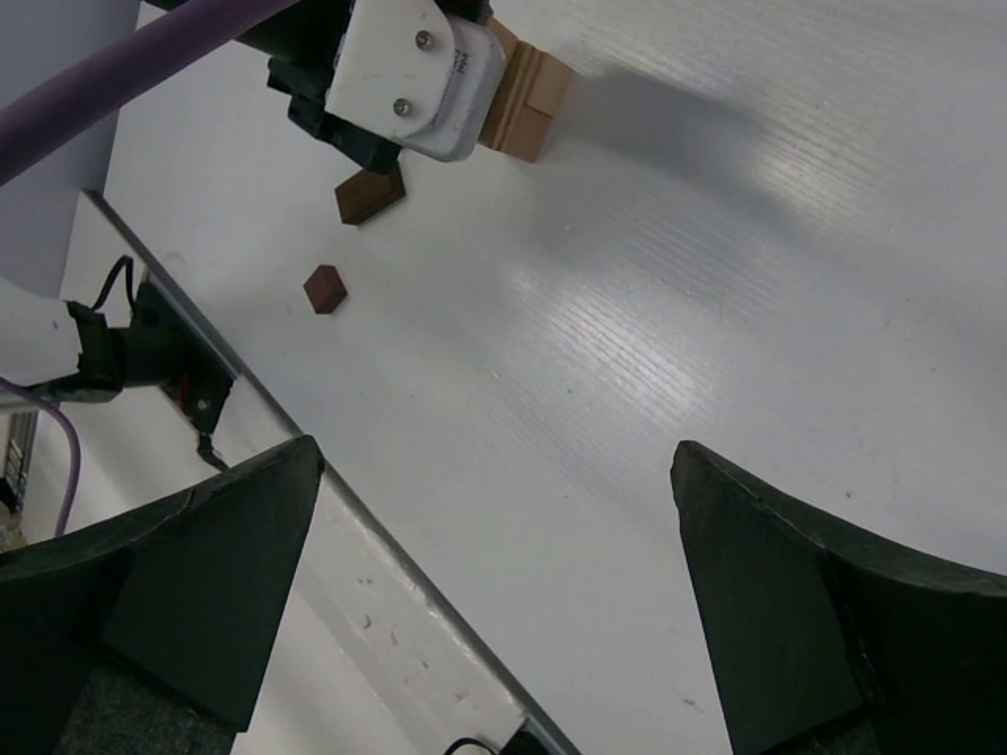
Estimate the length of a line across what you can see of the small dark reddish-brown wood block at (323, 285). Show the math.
True size ≈ 3.3 cm
Endpoints: (316, 271), (334, 308)
Size in pixels = √((334 - 316)² + (308 - 271)²) = 41 px
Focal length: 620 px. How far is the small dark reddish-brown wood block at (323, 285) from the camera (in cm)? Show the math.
Distance from the camera = focal length · true size / size in pixels = 620 · 3.3 / 41 = 49.9 cm
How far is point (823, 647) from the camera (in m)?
0.075
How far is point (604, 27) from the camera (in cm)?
35.6
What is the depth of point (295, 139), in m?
0.527
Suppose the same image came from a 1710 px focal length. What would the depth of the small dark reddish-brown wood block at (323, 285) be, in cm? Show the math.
Distance from the camera = focal length · true size / size in pixels = 1710 · 3.3 / 41 = 137.6 cm
